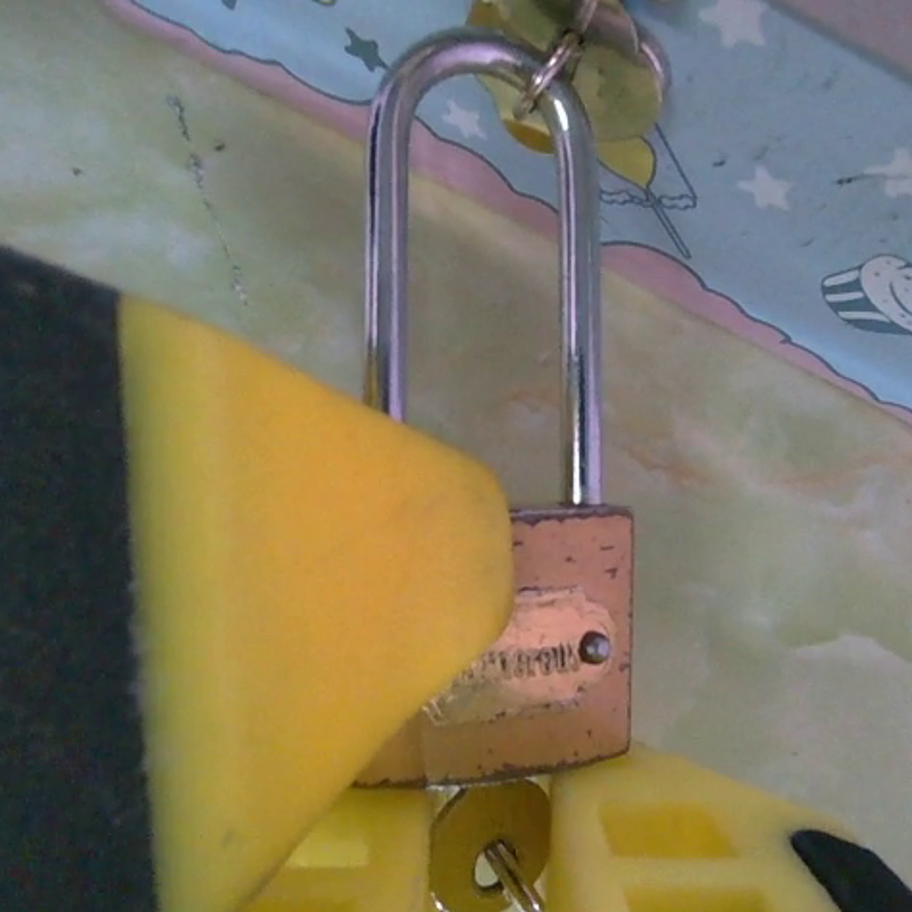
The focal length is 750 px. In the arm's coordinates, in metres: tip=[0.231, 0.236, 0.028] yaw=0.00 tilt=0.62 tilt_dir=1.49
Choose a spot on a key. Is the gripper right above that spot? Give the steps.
Key: pixel (489, 851)
Where the gripper would land: (488, 756)
Offset right in the image ≈ -0.001 m
Offset up in the image ≈ -0.007 m
Image right, in the arm's axes = (cos(yaw), sin(yaw)) = (cos(0.00), sin(0.00)) = (1.000, 0.000)
Image up, in the arm's axes = (-sin(yaw), cos(yaw)) = (0.000, 1.000)
Move = offset right × image right + offset up × image up = -0.001 × (1.000, 0.000) + (-0.007) × (0.000, 1.000) = (-0.001, -0.007) m
Goal = tip + move = (0.231, 0.236) + (-0.001, -0.007) = (0.230, 0.229) m
Distance to move = √((-0.001)² + (-0.007)²) = 0.007 m
Lined up (within 0.02 m)? 0.007 < 0.02, so yes
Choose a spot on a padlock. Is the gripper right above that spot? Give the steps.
Padlock: pixel (566, 616)
Where the gripper would land: (488, 756)
Offset right in the image ≈ 0.007 m
Offset up in the image ≈ 0.017 m
Image right, in the arm's axes = (cos(yaw), sin(yaw)) = (cos(0.00), sin(0.00)) = (1.000, 0.000)
Image up, in the arm's axes = (-sin(yaw), cos(yaw)) = (0.000, 1.000)
Move = offset right × image right + offset up × image up = 0.007 × (1.000, 0.000) + 0.017 × (0.000, 1.000) = (0.007, 0.017) m
Goal = tip + move = (0.231, 0.236) + (0.007, 0.017) = (0.238, 0.253) m
Distance to move = √(0.007² + 0.017²) = 0.018 m
Lined up (within 0.02 m)? 0.018 < 0.02, so yes
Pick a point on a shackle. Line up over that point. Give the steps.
Shackle: pixel (480, 231)
Where the gripper would land: (488, 756)
Offset right in the image ≈ 0.002 m
Offset up in the image ≈ 0.078 m
Image right, in the arm's axes = (cos(yaw), sin(yaw)) = (cos(0.00), sin(0.00)) = (1.000, 0.000)
Image up, in the arm's axes = (-sin(yaw), cos(yaw)) = (0.000, 1.000)
Move = offset right × image right + offset up × image up = 0.002 × (1.000, 0.000) + 0.078 × (0.000, 1.000) = (0.002, 0.078) m
Goal = tip + move = (0.231, 0.236) + (0.002, 0.078) = (0.233, 0.314) m
Distance to move = √(0.002² + 0.078²) = 0.078 m
Lined up before the move (within 0.02 m)? 0.078 ≥ 0.02, so no
